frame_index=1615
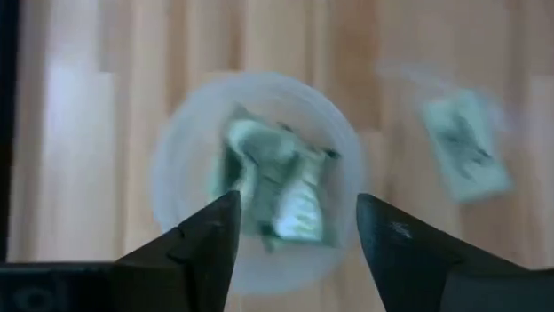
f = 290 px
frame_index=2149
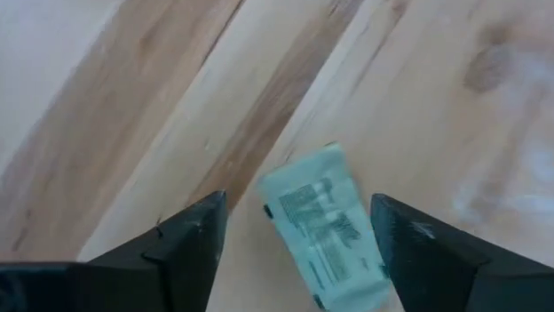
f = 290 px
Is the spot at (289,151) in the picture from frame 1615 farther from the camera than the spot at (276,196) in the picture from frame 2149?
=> Yes.
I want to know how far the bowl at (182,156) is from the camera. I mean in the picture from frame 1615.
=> 8.0 inches.
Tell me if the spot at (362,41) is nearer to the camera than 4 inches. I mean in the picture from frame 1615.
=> No.
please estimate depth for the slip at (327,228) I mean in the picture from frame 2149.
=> 4.7 inches.
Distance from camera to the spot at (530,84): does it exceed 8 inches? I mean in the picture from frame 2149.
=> No.
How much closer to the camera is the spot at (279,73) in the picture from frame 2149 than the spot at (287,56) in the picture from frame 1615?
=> 2.9 inches.
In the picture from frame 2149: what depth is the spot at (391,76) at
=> 5.1 inches.
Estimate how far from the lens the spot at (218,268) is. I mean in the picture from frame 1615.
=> 3.1 inches.
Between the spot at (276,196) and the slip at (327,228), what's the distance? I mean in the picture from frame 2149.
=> 1.0 inches.
